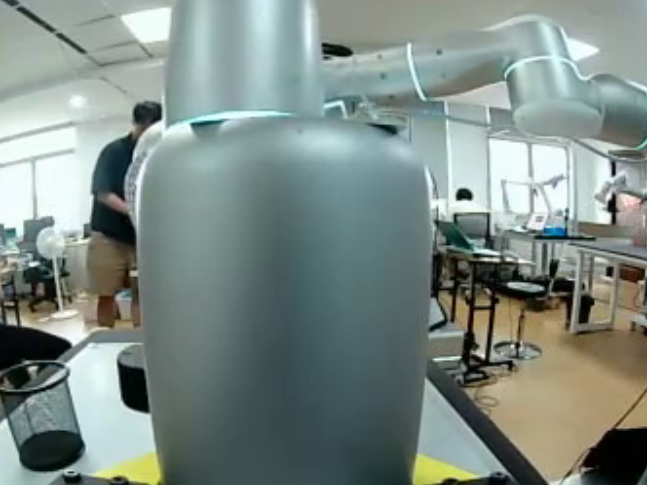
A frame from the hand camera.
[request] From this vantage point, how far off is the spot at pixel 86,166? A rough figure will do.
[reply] 5.0 meters
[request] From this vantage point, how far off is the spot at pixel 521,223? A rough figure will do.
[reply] 4.9 meters
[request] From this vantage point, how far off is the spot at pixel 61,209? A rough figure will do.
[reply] 5.0 meters
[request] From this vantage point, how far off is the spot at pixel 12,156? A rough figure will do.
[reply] 4.9 meters
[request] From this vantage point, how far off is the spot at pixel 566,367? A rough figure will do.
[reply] 2.3 meters
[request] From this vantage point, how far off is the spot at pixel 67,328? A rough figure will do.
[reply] 3.3 meters
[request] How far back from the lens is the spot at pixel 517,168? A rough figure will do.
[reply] 5.3 meters
